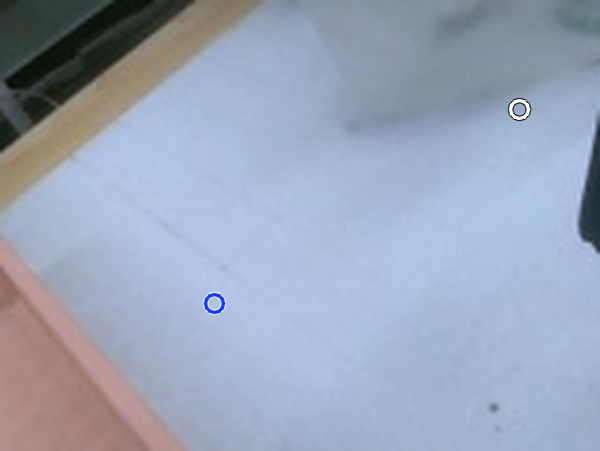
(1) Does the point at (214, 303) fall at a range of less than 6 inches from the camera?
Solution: no
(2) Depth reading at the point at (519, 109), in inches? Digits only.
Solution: 12.4
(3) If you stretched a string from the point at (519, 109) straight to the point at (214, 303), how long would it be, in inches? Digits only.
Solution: 5.4
